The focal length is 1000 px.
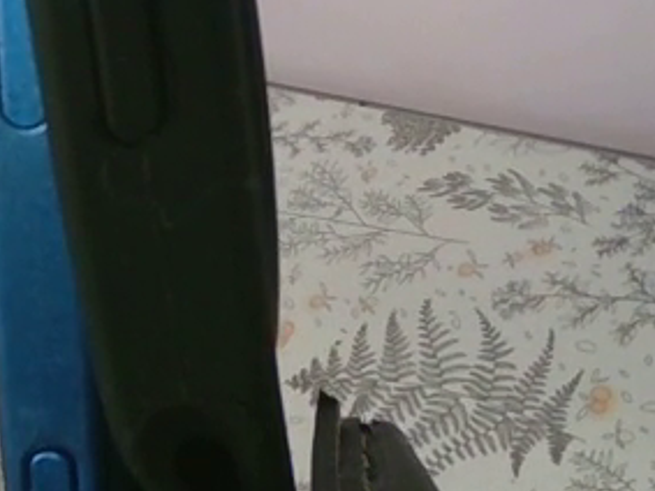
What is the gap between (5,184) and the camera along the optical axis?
61 millimetres

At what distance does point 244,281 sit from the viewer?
6.2cm

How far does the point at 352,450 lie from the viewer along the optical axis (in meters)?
0.087

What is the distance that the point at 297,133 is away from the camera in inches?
26.82

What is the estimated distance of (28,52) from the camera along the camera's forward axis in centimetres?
5.8

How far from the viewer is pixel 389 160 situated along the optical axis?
62.9 centimetres

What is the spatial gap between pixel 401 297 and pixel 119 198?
507 millimetres

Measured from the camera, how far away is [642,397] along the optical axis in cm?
47.1

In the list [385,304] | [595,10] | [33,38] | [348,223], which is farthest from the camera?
[348,223]

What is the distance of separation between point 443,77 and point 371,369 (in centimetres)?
19.0

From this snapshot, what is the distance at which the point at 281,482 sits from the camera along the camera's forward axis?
6.9 centimetres

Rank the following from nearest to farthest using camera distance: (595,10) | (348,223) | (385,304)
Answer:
(595,10)
(385,304)
(348,223)

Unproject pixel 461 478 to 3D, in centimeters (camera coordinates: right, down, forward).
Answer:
(6.1, 10.7, 48.1)

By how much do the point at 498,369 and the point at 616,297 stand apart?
68 mm

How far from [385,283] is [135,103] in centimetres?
51.7

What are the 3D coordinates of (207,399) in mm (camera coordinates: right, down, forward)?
(-8, 10, 64)

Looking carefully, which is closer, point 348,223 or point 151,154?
point 151,154

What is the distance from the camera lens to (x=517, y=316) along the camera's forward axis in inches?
20.61

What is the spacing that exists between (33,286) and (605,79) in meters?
0.503

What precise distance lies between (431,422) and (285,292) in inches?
5.17

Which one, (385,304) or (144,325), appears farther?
(385,304)

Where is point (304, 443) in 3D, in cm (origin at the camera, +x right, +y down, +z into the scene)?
(-1.3, 10.0, 52.5)

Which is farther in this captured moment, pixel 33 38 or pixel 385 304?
pixel 385 304
